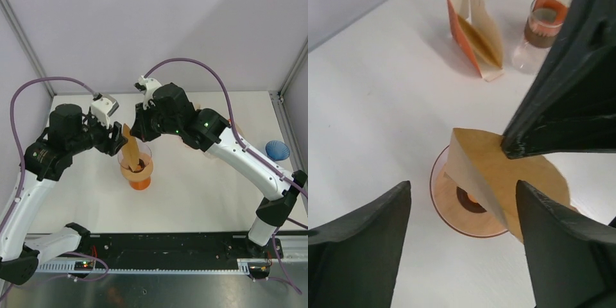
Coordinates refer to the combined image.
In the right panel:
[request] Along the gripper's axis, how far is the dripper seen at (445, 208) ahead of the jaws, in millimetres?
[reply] 72 mm
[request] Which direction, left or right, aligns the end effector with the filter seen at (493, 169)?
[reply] right
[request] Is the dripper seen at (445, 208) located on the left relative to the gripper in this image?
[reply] yes
